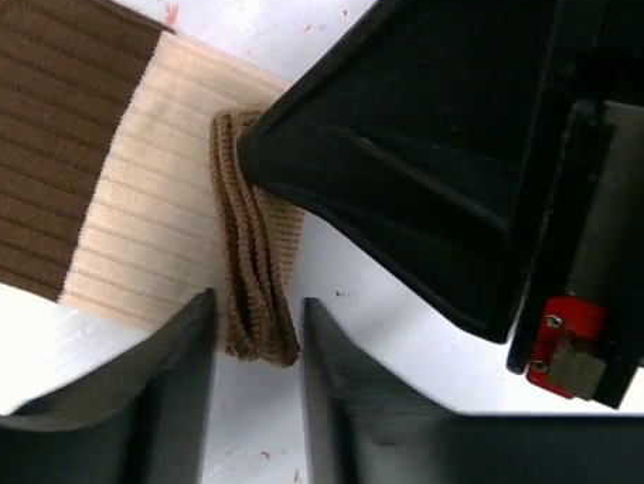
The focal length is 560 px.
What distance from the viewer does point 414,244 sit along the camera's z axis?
0.372 ft

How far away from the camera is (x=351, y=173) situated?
118 millimetres

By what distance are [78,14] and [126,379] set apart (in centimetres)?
9.8

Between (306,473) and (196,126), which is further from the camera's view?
(306,473)

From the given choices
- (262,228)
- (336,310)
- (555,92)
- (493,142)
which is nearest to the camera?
(555,92)

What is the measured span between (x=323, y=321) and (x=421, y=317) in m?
0.071

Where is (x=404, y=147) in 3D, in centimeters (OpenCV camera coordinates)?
(1.5, -1.8, 10.6)

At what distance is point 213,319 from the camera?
0.148 meters

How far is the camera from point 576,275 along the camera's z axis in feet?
0.250

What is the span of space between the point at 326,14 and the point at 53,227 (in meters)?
0.097

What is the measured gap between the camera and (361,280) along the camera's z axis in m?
0.176

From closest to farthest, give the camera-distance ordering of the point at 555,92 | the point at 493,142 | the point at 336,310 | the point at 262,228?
the point at 555,92 → the point at 493,142 → the point at 262,228 → the point at 336,310

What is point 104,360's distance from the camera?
152 mm

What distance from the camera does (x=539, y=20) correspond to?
77mm

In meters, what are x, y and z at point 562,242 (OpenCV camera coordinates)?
(0.032, 0.000, 0.075)

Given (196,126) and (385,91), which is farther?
(196,126)

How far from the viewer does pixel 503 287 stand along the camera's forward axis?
9.2 centimetres

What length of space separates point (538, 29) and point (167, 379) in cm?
8.0

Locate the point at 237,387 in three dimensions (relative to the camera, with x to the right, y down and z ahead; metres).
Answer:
(-0.026, 0.044, 0.167)

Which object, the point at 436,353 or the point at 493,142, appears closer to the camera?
the point at 493,142

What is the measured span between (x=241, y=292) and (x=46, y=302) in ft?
0.173

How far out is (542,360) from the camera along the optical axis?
3.38 inches

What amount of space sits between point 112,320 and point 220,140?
58 mm
